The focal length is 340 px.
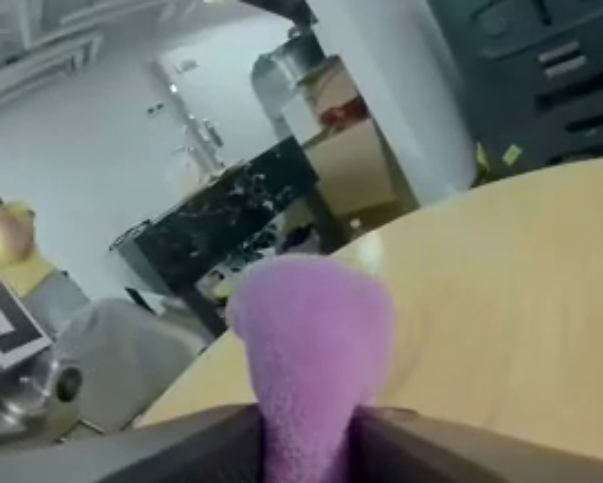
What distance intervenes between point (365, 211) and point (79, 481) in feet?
3.436

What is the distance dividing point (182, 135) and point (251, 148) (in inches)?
29.88

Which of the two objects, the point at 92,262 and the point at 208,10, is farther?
the point at 208,10

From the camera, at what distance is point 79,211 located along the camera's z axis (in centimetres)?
263.6

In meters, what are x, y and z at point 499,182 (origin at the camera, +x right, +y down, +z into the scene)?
(0.198, -0.059, 0.308)

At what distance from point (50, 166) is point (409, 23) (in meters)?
2.980

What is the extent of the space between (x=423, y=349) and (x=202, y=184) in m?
0.708

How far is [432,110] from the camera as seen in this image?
0.937 m

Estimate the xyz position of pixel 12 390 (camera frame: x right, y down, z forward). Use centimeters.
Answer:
(-12.7, 6.5, 11.5)

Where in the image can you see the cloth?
[298,367]

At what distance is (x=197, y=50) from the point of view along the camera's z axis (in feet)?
10.835

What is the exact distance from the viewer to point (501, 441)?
2.62 inches

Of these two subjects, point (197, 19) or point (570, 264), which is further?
point (197, 19)

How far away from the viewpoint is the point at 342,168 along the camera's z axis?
1.043m

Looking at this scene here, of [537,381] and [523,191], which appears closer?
[537,381]

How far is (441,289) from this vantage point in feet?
0.756

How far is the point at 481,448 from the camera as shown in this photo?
64mm

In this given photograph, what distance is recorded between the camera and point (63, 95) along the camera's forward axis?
2.584 metres
